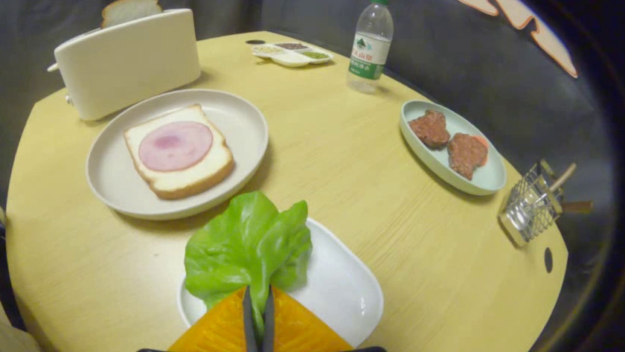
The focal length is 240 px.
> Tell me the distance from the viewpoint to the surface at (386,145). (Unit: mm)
330
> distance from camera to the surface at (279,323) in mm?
90
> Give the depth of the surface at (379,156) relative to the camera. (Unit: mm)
311
